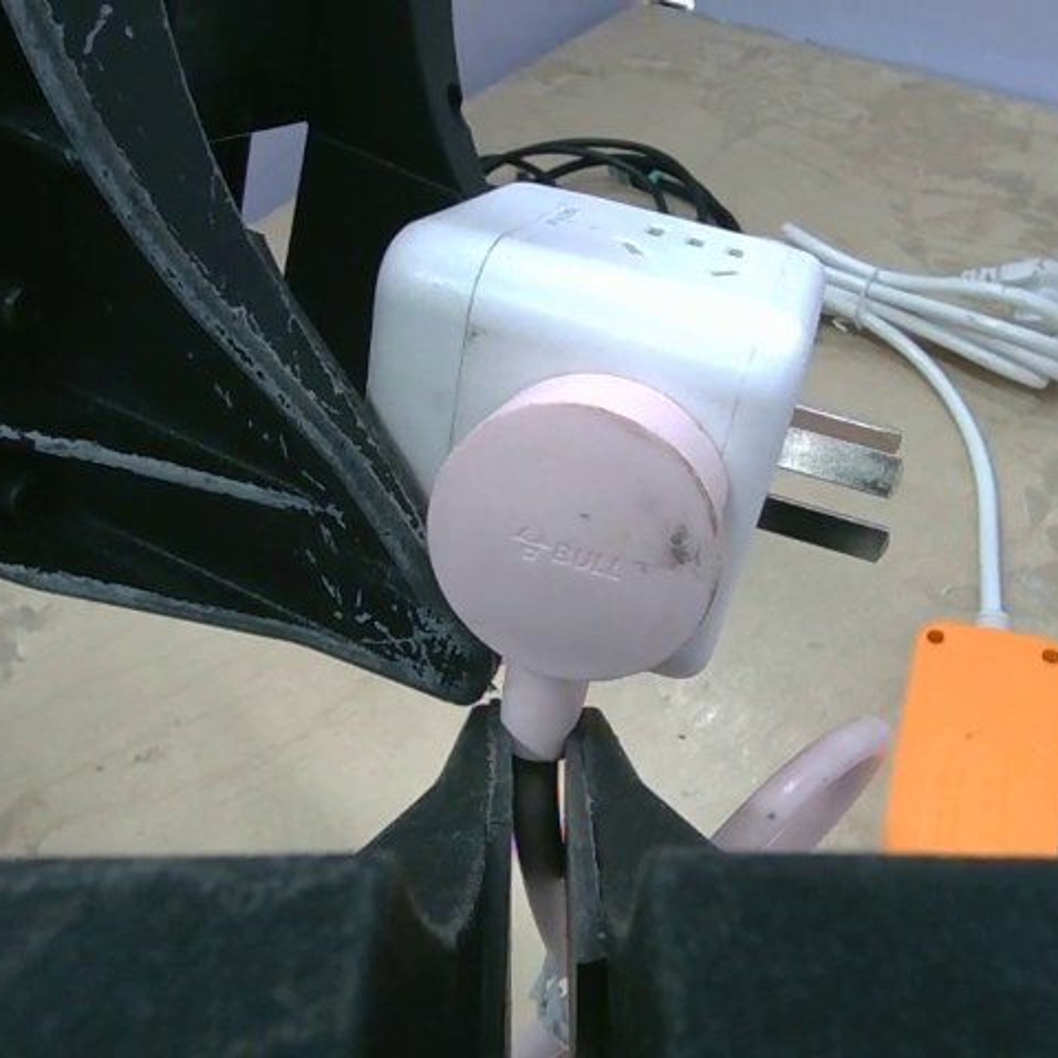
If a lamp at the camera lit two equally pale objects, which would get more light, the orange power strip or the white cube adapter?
the white cube adapter
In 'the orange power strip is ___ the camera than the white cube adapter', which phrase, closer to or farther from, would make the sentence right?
farther from
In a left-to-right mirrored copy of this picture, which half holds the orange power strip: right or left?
left
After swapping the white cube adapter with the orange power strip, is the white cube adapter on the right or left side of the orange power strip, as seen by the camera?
right
